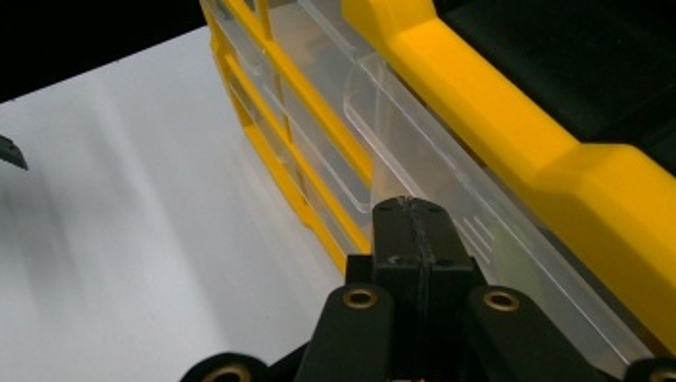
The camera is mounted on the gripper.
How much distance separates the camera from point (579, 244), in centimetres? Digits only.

7.9

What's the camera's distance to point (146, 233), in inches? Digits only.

17.0

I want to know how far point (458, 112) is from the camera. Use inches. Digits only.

3.8

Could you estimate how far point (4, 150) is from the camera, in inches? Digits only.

13.7

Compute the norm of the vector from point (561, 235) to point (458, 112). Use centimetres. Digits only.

3.6

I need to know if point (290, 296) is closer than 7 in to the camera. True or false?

False.

